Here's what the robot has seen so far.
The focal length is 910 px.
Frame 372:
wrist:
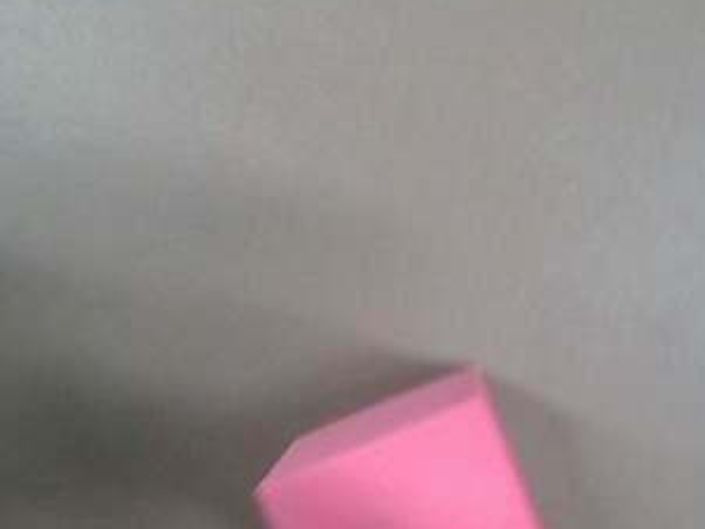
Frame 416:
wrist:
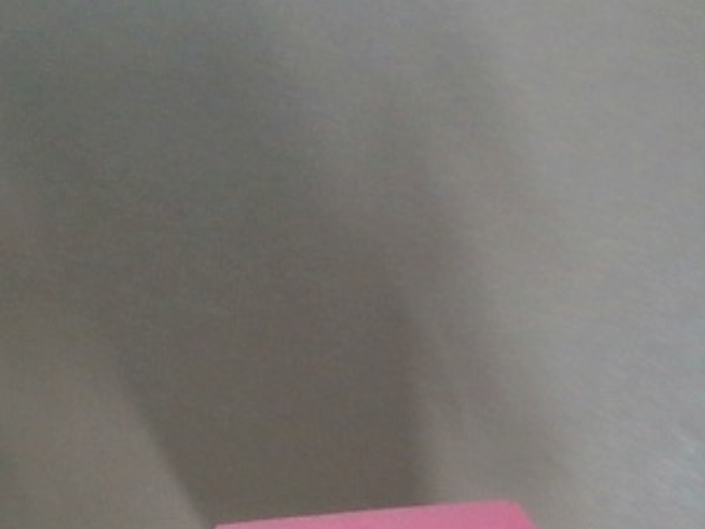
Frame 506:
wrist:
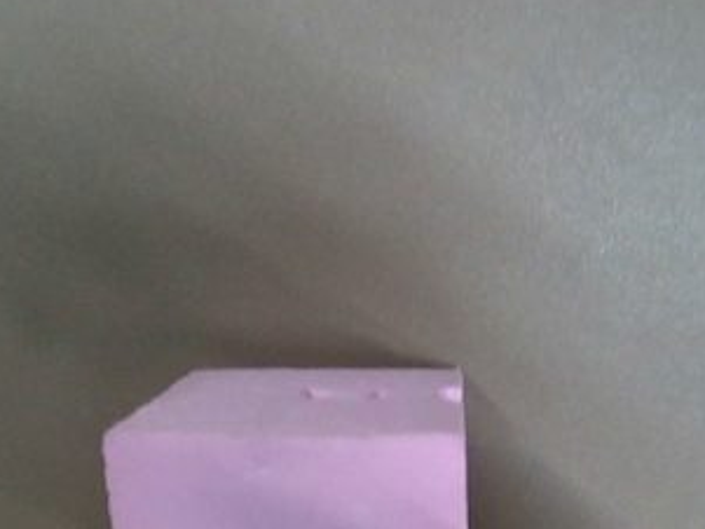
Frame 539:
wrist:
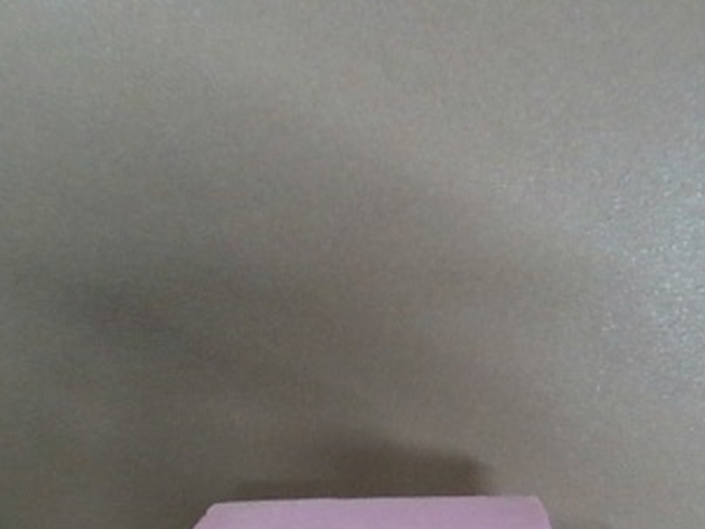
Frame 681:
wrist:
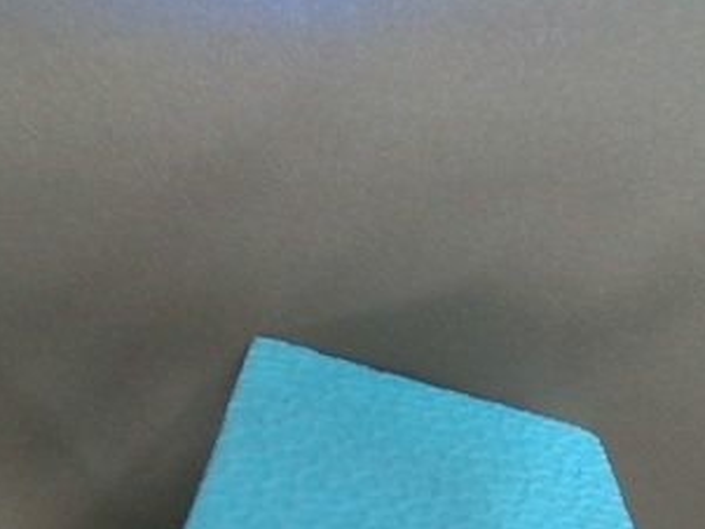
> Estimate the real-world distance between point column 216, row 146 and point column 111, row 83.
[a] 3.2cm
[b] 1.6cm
b
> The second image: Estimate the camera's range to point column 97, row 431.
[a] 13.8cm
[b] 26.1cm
b
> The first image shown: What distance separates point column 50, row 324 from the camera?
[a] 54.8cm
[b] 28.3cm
b
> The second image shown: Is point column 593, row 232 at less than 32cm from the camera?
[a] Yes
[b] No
a
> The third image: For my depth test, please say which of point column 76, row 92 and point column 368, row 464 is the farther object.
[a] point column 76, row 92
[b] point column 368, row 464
a
